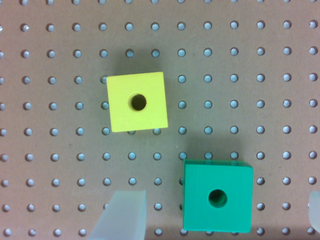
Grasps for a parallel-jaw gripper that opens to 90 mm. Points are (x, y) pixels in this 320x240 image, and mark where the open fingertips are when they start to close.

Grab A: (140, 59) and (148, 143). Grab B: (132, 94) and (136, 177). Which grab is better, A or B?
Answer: A

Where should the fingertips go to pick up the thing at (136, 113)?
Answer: [[102, 105], [177, 99]]

